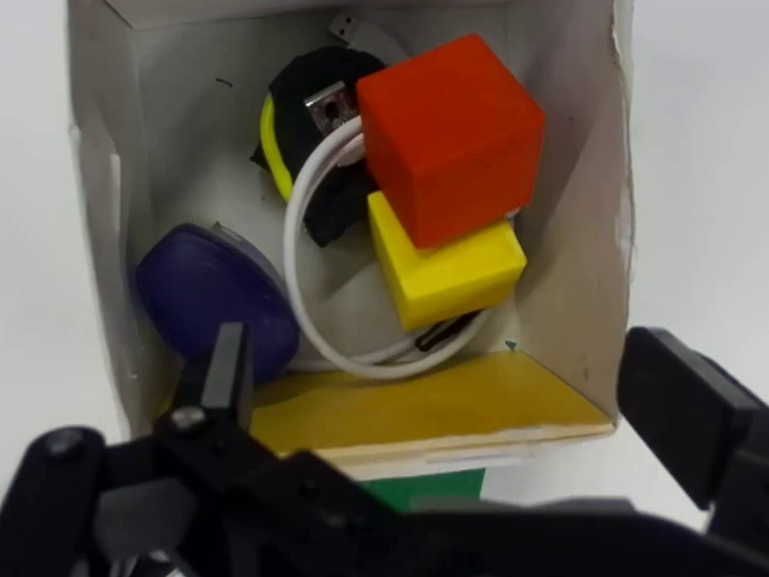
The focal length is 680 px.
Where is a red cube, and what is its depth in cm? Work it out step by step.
Position in the image: (453, 117)
Edges: (420, 54), (489, 223)
Apparent span = sqrt((489 - 420)**2 + (223 - 54)**2) = 183 px
Physical span ~ 6.8 cm
Distance = focal length * physical span / apparent span = 680 * 6.8 / 183 = 25.3 cm
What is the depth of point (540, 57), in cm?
28.1
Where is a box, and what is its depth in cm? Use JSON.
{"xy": [198, 11], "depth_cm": 28.8}
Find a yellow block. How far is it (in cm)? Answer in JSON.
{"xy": [453, 280], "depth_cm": 26.8}
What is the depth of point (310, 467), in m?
0.096
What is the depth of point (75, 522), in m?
0.089
